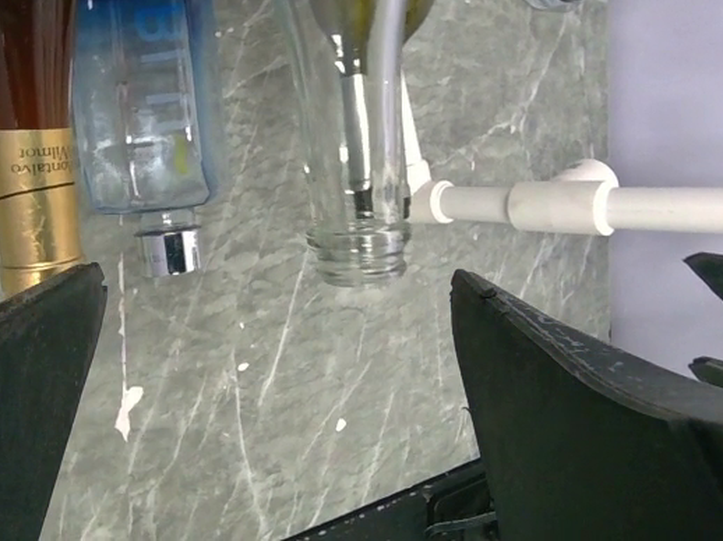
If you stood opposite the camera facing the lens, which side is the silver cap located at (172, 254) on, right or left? right
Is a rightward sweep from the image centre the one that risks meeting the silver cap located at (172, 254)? no
